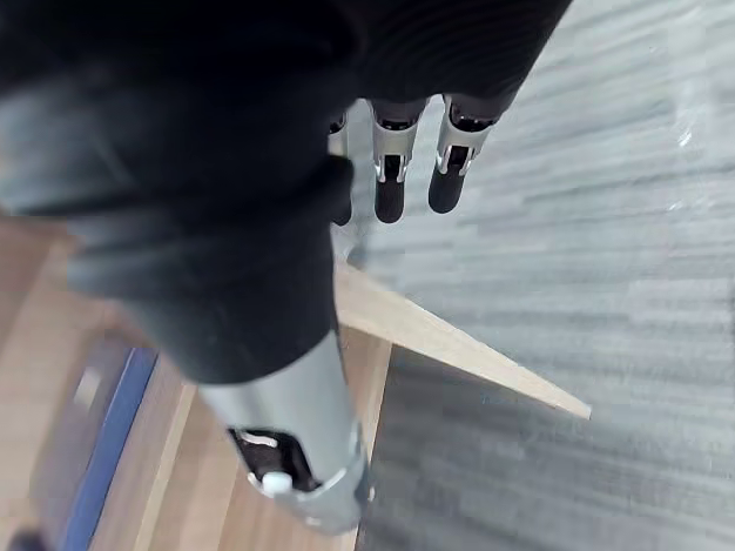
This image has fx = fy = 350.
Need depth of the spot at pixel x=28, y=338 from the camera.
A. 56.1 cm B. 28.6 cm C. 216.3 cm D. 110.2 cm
A. 56.1 cm

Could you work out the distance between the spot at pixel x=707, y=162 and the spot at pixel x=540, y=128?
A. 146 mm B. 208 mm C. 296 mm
C. 296 mm

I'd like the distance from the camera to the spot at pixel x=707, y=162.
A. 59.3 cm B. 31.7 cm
A. 59.3 cm

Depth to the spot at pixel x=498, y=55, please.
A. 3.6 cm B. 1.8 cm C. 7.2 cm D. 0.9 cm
C. 7.2 cm

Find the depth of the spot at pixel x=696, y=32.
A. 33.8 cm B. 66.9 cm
B. 66.9 cm

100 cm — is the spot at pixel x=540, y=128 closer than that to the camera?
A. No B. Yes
B. Yes

